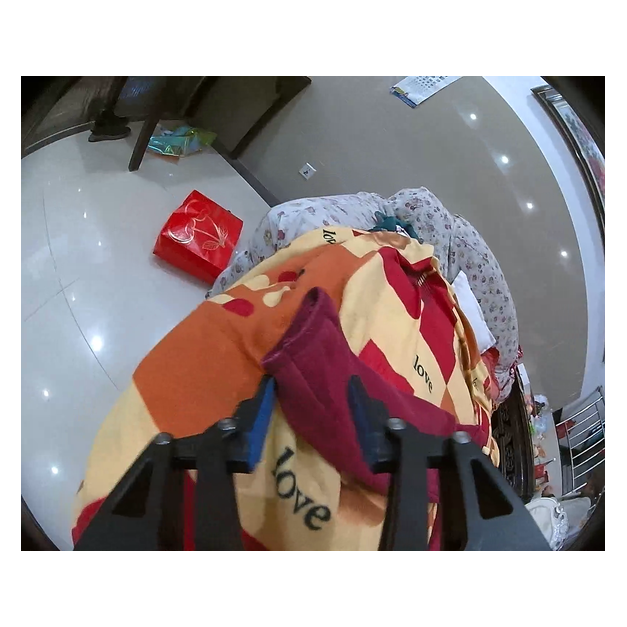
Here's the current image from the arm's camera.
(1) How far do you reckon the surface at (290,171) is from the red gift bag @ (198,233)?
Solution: about 80.4 cm
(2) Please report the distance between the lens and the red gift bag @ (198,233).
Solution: about 63.8 cm
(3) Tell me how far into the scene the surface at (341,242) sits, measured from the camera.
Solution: about 30.0 cm
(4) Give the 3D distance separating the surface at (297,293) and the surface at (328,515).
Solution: about 17.8 cm
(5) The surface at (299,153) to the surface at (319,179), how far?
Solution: about 21.9 cm
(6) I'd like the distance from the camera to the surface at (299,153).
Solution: about 103.3 cm
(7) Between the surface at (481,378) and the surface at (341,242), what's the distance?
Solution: about 65.2 cm
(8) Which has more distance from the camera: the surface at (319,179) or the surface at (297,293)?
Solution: the surface at (319,179)
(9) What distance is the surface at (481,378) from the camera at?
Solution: about 56.8 cm
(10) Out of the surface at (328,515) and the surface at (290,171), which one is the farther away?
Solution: the surface at (290,171)
